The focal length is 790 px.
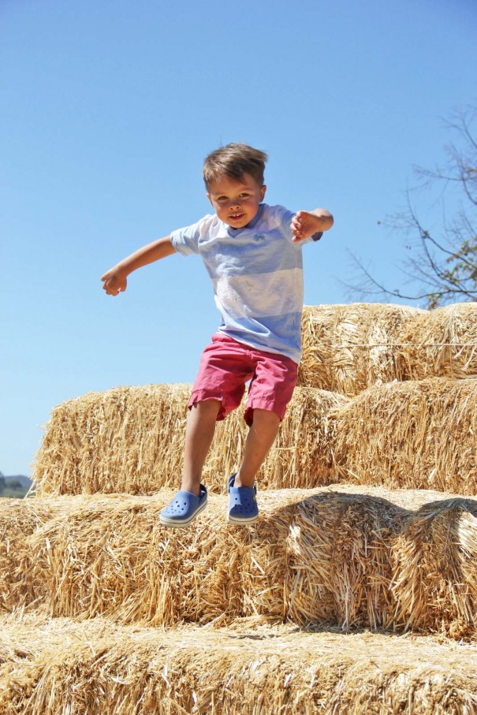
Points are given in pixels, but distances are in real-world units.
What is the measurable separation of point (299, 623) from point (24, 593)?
1183 mm

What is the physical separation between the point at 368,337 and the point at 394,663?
2.42 metres

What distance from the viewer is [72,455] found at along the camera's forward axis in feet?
14.3

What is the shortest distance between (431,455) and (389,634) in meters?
1.19

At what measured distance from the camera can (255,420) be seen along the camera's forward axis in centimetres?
278

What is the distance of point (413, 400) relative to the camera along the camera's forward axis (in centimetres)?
372

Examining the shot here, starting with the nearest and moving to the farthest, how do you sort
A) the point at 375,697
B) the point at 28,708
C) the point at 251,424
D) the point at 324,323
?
1. the point at 375,697
2. the point at 28,708
3. the point at 251,424
4. the point at 324,323

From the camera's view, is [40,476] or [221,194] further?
[40,476]

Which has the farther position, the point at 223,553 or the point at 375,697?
the point at 223,553

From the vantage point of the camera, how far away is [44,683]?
7.77ft

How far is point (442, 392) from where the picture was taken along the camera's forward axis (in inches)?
145

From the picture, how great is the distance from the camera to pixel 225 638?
2.50 meters

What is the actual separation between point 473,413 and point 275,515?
1205mm

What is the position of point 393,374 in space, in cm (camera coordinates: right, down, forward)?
(83, 9, 420)

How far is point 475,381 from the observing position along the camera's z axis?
371 cm

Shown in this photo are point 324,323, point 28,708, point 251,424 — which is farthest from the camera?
point 324,323

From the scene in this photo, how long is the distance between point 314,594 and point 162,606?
1.82 ft

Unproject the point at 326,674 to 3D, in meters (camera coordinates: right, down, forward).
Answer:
(0.23, 0.84, 2.08)

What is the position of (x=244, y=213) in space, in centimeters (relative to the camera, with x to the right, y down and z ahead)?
(2, -52, 285)

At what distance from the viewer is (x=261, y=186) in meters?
2.93

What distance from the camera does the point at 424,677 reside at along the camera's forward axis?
199 cm

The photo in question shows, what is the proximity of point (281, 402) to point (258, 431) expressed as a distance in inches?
5.2
